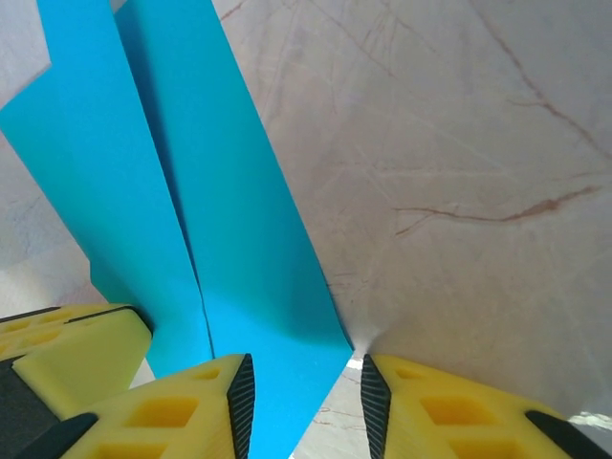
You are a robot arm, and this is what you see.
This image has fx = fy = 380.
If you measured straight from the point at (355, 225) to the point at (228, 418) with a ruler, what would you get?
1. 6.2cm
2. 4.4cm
2
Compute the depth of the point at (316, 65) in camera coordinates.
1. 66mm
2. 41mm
1
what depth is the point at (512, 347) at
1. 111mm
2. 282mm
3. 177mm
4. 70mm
4
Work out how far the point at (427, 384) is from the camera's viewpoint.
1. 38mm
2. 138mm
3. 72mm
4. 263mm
3
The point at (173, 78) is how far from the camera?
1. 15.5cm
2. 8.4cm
2
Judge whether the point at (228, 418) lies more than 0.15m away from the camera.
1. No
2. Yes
1
